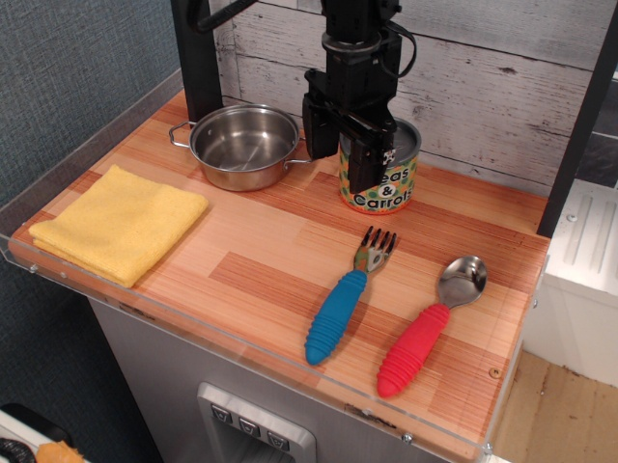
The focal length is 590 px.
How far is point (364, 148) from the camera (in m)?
0.408
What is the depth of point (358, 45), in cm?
38.7
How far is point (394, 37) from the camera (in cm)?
40.3
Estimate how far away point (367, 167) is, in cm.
42.1
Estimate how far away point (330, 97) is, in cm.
42.7
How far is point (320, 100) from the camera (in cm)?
45.7
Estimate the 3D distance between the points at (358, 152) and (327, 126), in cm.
6.7
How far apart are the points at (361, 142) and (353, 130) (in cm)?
2.1
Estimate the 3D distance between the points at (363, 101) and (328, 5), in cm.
7.2
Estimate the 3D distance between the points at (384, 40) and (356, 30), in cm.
2.8
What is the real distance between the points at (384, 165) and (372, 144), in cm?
3.1
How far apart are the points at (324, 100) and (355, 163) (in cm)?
6.8
